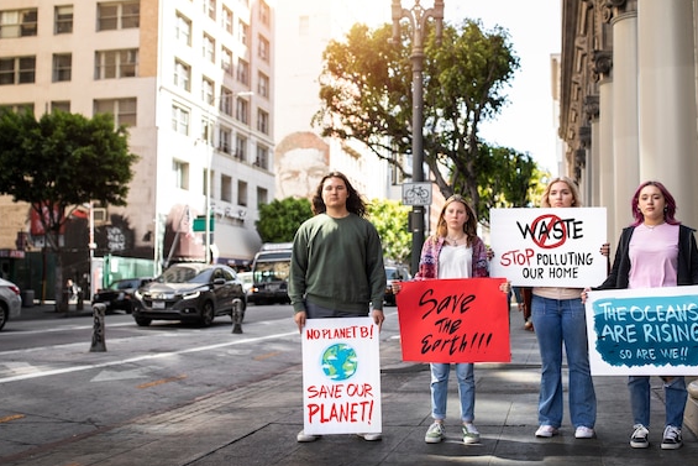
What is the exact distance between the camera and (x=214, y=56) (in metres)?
57.5

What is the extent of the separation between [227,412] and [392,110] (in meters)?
19.7

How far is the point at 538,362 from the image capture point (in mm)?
12022

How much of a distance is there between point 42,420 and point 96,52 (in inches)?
1798

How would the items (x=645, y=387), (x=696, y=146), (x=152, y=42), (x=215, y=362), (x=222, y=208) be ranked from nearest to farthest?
(x=645, y=387) → (x=696, y=146) → (x=215, y=362) → (x=152, y=42) → (x=222, y=208)

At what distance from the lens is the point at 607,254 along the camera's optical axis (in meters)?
6.30

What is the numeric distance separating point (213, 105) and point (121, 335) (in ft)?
131

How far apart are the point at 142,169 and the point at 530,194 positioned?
22.7 meters

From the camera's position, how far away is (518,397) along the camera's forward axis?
850 centimetres

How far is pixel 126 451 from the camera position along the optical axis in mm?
6390

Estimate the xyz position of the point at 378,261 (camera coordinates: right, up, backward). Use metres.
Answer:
(0.23, -0.22, -6.40)

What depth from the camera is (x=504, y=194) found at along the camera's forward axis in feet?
122

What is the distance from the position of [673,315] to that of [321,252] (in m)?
2.64

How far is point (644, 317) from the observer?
597 centimetres

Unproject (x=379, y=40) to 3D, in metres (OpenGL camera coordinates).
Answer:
(0.99, 6.18, -26.07)

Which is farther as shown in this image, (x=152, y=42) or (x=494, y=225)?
(x=152, y=42)

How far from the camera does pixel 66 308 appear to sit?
101ft

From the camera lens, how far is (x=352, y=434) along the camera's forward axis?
6601mm

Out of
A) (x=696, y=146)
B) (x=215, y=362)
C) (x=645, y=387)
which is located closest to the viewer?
(x=645, y=387)

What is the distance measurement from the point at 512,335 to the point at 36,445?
12.6 metres

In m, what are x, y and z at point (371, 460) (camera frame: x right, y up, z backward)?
(0.15, -1.56, -5.59)

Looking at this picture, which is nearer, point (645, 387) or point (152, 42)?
point (645, 387)
